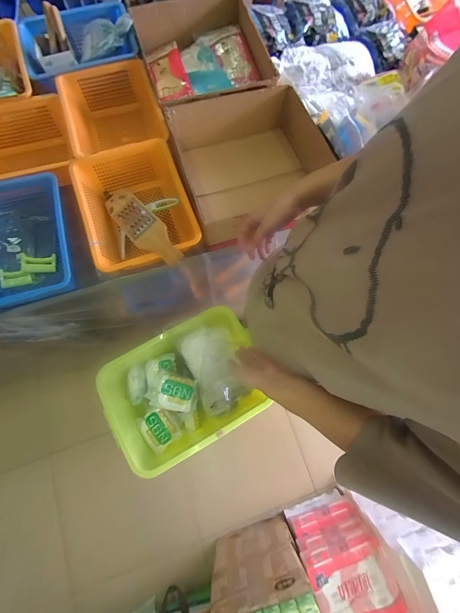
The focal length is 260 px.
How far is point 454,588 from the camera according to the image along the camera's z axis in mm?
734

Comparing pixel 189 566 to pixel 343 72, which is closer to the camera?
pixel 343 72

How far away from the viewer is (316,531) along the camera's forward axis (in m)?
1.04

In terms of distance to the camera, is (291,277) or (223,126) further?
(223,126)

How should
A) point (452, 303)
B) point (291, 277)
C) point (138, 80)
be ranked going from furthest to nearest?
point (138, 80) > point (291, 277) > point (452, 303)

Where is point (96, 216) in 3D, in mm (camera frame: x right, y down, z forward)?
(-411, -278, 815)

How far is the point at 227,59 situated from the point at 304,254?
39.32 inches

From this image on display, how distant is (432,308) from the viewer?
18.4cm

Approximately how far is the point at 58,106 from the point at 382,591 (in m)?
1.82

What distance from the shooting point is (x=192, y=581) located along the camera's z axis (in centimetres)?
115.4

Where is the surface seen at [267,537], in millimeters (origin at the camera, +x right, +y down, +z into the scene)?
(149, 923, 1060)

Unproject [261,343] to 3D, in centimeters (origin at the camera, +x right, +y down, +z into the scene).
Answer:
(7.2, 8.4, 60.2)

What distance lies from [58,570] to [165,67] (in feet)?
6.90

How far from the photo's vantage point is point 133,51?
0.86 meters

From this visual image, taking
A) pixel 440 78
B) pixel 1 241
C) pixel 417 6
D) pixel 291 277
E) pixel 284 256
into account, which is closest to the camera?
pixel 440 78

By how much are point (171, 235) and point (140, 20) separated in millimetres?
772

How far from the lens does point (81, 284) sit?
2.523ft

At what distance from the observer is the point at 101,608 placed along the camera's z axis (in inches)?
42.05

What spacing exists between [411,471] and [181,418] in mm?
759

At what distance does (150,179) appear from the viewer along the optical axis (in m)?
0.85

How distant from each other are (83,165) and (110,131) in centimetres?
33.1

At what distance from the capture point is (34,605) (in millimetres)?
1089

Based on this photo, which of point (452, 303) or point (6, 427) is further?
point (6, 427)
